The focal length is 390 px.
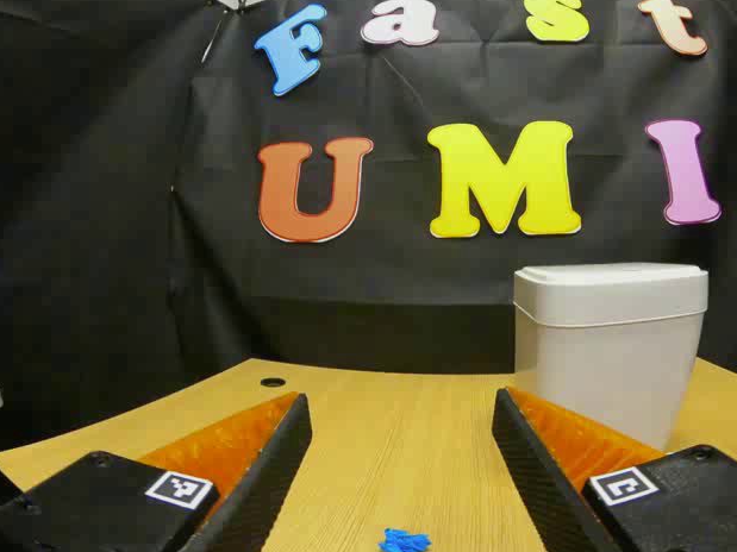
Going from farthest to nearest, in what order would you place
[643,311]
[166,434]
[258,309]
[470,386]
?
[258,309] → [470,386] → [166,434] → [643,311]

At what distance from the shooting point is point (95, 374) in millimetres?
680

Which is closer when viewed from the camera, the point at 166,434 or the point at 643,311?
the point at 643,311

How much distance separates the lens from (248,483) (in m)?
0.085

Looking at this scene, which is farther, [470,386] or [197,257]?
[197,257]

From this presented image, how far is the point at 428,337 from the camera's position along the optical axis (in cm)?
77.8

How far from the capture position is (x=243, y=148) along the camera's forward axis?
34.43 inches

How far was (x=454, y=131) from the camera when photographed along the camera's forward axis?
0.778m

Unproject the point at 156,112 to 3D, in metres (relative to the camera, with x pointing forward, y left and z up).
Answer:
(0.806, 0.576, 0.465)

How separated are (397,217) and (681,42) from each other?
0.985 m

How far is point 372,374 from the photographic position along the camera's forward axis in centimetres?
78.9

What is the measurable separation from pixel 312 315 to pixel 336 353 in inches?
4.29

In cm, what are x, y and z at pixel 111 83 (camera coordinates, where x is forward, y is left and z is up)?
(66.8, 66.2, 50.7)

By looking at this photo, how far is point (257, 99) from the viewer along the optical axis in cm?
87.5

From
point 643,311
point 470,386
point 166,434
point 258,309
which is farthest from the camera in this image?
point 258,309

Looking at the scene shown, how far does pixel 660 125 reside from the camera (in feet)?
2.083

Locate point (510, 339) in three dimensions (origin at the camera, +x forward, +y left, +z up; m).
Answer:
(0.737, -0.288, -0.154)

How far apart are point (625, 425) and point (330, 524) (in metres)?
0.305

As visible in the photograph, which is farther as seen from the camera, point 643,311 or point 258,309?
point 258,309

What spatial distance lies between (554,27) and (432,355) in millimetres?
1004

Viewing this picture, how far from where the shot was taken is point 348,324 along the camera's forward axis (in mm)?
820

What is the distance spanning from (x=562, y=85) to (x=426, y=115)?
0.363 metres

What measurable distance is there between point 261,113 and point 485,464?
97.0cm
